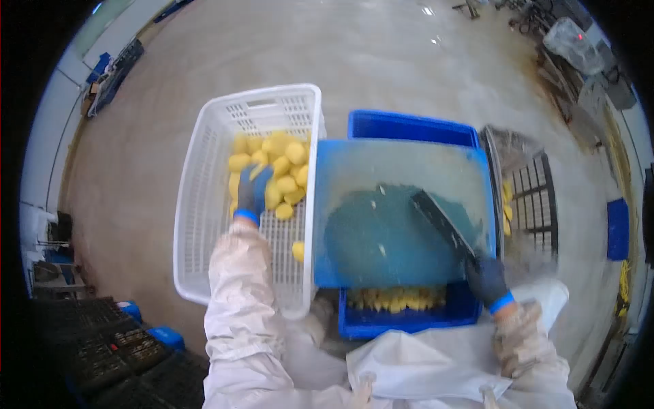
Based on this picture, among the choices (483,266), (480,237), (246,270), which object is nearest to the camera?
(246,270)

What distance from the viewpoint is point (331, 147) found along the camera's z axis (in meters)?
0.470

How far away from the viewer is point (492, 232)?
1.451 feet

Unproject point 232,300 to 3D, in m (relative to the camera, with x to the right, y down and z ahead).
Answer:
(-0.155, 0.120, 0.253)

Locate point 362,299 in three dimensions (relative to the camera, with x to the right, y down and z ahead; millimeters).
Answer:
(68, 266, 629)

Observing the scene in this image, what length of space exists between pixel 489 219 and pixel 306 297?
48.8 cm

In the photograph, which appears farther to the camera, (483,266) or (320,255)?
(320,255)

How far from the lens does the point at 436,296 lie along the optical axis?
0.614 meters

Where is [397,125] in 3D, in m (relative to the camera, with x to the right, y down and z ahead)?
(0.154, -0.248, 0.523)

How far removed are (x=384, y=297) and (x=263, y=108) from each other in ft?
2.326

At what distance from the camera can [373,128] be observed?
524 mm

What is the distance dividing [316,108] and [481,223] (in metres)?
0.509

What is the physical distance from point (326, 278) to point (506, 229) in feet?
2.526

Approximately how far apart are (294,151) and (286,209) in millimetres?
205

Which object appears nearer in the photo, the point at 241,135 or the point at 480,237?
the point at 480,237

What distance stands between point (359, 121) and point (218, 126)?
48.3 cm

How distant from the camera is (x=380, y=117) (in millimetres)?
518

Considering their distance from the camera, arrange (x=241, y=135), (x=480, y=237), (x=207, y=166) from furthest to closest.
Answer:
(x=241, y=135)
(x=207, y=166)
(x=480, y=237)

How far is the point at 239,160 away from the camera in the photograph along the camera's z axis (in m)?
0.693

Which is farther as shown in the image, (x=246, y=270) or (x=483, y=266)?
(x=483, y=266)

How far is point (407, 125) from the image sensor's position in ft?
1.722

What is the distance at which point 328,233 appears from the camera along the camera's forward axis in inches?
17.93

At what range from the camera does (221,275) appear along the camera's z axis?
27.0 cm
